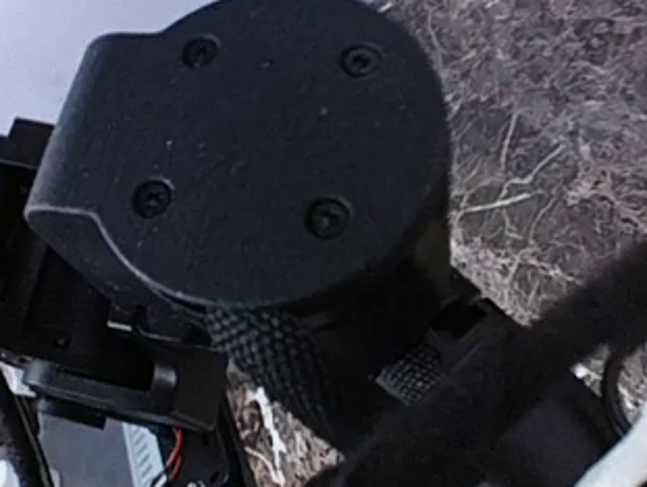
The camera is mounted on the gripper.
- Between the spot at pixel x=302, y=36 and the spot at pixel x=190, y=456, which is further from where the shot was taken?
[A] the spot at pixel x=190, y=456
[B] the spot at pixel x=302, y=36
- [A]
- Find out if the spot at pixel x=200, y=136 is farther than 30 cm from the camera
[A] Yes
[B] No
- [B]
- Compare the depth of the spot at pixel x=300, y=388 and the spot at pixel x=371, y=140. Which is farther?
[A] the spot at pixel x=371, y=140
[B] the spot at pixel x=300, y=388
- [B]
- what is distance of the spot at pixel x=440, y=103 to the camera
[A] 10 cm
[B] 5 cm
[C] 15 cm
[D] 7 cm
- [A]
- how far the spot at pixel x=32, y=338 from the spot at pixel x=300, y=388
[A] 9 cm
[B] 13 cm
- [A]
